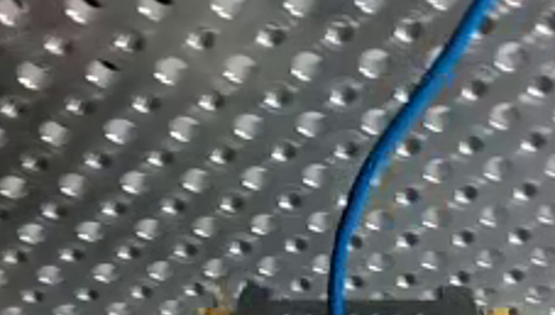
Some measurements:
### I'd like to know which is nearer the camera: pixel x=289, y=79 or pixel x=551, y=311. Answer in a sentence.
It looks like pixel x=289, y=79 is nearer.

### I'd like to know which is nearer the camera: pixel x=526, y=274 or pixel x=477, y=115. Answer in a sentence.
It looks like pixel x=477, y=115 is nearer.

### camera to the perforated tabletop located at x=69, y=162 distance pls
Round it. Tell me briefly.
Looks like 25 centimetres.

### is the camera less than 10 centimetres away from pixel x=485, y=106
Return a boolean.
false

### How long would a straight line from the perforated tabletop located at x=69, y=162 to pixel x=526, y=274 be? Round it. Tell me briefly.
Somewhere around 17 centimetres.

### Camera-to-pixel x=233, y=174 range? Round it. Tell me briefly.
About 25 centimetres.

